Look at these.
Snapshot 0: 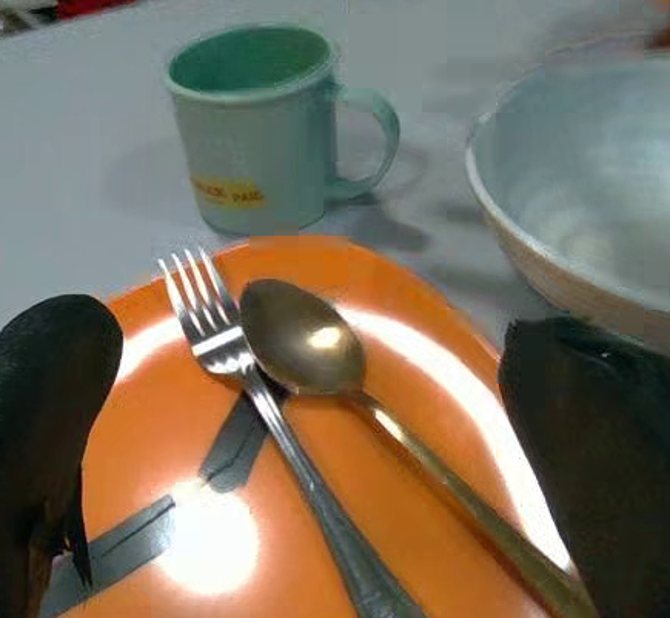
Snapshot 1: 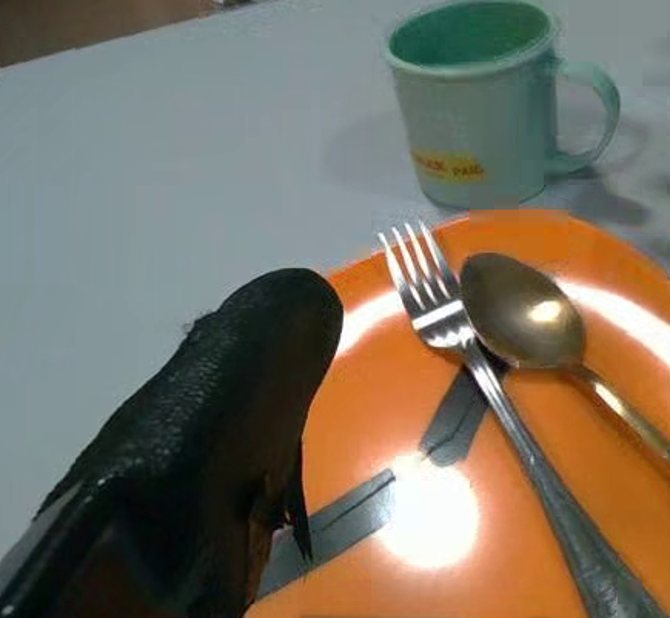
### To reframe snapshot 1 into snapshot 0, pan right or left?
right

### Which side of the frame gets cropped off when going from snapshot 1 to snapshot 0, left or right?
left

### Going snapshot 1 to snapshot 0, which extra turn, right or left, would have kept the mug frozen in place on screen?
left

